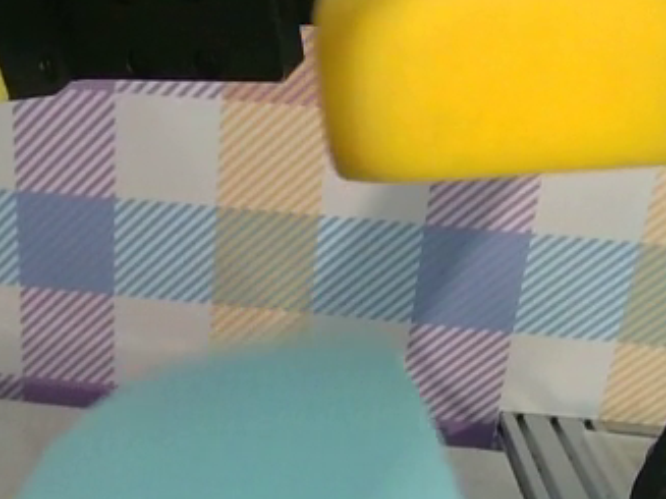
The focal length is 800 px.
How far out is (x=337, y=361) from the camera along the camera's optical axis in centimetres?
8.6

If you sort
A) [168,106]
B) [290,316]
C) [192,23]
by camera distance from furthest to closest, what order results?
[290,316], [168,106], [192,23]

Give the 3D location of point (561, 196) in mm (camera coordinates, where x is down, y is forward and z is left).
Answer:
(-41, 679, -183)

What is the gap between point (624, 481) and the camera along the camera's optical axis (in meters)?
0.627

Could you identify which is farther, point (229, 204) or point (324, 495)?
point (229, 204)

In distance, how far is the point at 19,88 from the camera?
0.155 m

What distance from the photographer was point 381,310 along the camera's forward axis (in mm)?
704

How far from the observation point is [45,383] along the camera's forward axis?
723mm

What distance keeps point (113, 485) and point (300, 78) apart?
2.001 ft

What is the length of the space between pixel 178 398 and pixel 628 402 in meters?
0.710

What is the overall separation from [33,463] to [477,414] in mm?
388

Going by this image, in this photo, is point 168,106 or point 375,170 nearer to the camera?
point 375,170

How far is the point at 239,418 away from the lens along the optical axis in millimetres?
75

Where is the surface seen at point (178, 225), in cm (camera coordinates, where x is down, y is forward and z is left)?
(-2.1, 68.5, 13.4)

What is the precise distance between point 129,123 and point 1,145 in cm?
11.5

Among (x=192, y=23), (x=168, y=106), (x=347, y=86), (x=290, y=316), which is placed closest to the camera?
(x=347, y=86)

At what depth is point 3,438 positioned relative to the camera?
1.908 ft

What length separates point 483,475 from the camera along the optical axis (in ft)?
2.017

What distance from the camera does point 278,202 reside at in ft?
2.234

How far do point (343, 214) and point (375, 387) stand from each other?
1.983ft

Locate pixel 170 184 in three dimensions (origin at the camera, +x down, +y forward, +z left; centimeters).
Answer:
(-5.5, 67.7, 13.8)

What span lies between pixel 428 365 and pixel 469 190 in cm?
15.7

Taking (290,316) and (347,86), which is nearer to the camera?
(347,86)
